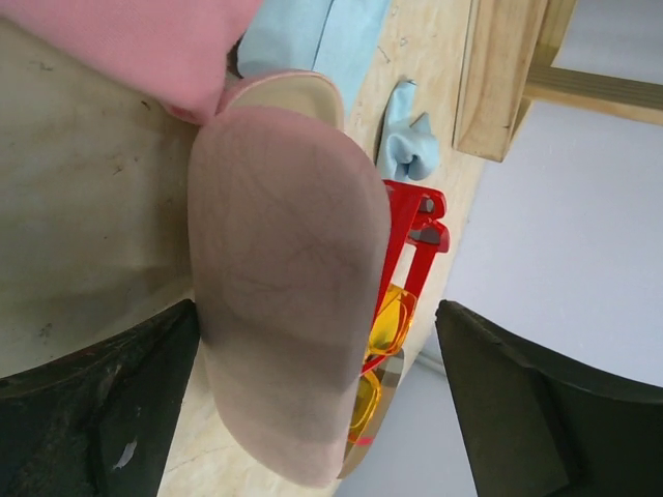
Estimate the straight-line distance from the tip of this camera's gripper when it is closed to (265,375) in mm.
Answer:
32

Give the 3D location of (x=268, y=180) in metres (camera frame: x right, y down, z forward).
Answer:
(-0.016, -0.018, 0.101)

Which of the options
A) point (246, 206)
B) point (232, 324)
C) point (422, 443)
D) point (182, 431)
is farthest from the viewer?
point (422, 443)

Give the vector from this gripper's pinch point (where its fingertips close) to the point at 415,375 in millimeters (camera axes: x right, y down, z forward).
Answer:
(184, 244, 717)

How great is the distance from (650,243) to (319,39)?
61.0 centimetres

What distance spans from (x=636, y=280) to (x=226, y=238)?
27.05 inches

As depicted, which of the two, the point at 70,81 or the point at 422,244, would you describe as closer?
the point at 70,81

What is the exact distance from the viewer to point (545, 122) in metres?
0.567

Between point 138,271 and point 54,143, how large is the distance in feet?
0.163

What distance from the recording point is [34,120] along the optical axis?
9.3 cm

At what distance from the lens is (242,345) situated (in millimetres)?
130

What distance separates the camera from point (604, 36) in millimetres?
498

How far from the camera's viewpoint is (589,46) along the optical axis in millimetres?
509

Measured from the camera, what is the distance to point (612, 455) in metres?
0.061

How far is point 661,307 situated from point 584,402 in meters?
0.699

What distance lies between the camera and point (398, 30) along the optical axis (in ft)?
0.754

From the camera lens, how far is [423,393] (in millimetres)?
830

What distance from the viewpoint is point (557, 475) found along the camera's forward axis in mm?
74

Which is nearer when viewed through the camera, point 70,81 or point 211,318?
point 70,81

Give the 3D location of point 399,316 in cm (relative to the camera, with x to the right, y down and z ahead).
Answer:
(6.1, 5.8, 36.7)

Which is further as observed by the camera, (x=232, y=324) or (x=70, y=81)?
(x=232, y=324)

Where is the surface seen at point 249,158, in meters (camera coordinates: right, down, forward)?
(-0.021, -0.023, 0.102)

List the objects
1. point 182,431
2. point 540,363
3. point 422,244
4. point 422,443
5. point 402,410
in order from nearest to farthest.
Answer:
point 540,363 → point 182,431 → point 422,244 → point 422,443 → point 402,410

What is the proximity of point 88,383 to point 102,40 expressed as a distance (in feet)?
0.227

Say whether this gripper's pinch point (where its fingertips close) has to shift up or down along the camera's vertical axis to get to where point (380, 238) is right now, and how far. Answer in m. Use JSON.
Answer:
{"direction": "up", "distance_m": 0.023}

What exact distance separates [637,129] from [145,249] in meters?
0.613

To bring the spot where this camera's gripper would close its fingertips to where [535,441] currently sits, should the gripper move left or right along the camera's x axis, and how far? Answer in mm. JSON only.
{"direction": "right", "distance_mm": 45}
